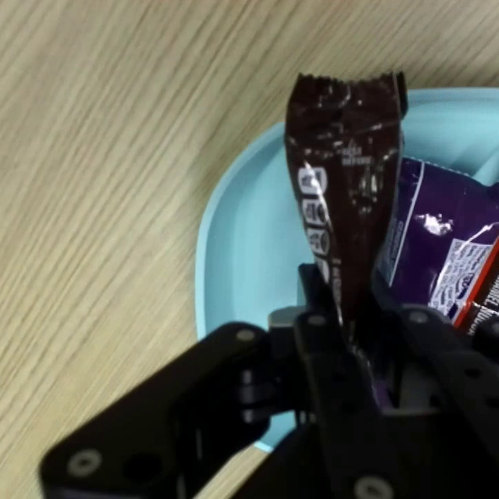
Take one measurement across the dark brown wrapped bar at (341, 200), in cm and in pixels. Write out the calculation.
True size: about 2.5 cm
Endpoints: (295, 196), (394, 205)
Size in the image = sqrt((394 - 295)^2 + (205 - 196)^2) = 99 px
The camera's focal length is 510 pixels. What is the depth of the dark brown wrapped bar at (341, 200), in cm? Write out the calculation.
Depth = focal length * true size / size in the image = 510 * 2.5 / 99 = 12.9 cm
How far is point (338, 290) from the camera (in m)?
0.136
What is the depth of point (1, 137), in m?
0.206
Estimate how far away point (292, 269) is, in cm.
24.0
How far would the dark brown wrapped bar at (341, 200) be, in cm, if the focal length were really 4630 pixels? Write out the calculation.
Depth = focal length * true size / size in the image = 4630 * 2.5 / 99 = 116.9 cm
